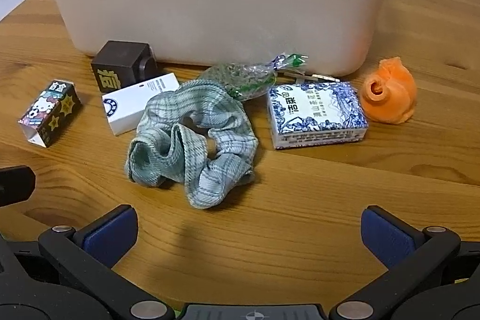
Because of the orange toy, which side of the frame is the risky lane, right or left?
Right

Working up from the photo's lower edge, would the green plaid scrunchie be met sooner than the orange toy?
Yes

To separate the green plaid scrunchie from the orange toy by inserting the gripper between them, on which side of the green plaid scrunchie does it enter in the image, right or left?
Right

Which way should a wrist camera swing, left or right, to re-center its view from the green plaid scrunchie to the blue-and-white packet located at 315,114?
Right

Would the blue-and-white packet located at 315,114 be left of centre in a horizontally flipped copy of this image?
Yes

